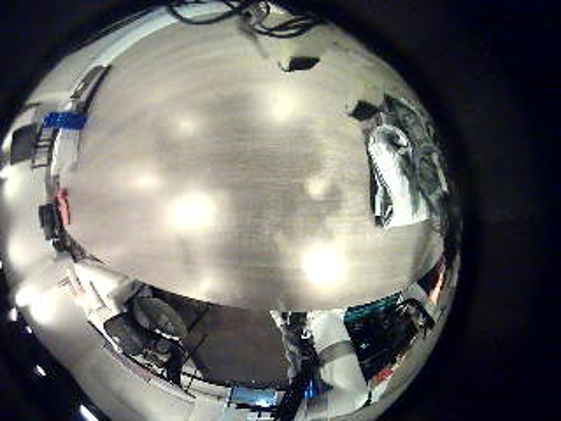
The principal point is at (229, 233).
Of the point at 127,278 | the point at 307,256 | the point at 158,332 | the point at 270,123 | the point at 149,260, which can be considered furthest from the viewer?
the point at 127,278

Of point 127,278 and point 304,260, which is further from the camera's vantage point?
point 127,278

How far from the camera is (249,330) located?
4.359ft

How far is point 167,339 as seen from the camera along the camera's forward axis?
1007 millimetres

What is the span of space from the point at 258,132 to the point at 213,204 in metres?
0.126

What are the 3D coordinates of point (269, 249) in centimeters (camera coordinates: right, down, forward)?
(6.3, 2.6, 19.7)

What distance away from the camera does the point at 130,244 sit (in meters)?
0.273

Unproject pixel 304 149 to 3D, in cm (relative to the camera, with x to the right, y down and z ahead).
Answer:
(10.5, -11.6, 14.6)

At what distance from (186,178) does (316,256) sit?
9.55 inches

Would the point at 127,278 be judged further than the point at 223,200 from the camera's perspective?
Yes

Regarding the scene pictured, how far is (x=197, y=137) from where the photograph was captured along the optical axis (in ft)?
0.572

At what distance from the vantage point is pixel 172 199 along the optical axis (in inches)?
8.38

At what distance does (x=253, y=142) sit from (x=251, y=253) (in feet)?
0.544

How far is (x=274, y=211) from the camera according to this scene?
18.0cm

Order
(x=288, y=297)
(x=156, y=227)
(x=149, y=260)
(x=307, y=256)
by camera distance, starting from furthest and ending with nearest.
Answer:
(x=149, y=260) → (x=156, y=227) → (x=288, y=297) → (x=307, y=256)

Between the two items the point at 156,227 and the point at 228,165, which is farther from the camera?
the point at 156,227

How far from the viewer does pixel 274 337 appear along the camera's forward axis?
1.280 meters

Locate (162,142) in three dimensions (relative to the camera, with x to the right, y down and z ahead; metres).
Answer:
(-0.117, -0.161, 0.188)

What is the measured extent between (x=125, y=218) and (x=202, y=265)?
214 millimetres

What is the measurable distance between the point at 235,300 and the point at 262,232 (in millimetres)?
147

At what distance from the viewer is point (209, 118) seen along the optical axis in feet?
0.528

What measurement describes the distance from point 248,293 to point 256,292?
17 mm

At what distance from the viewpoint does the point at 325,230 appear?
169mm
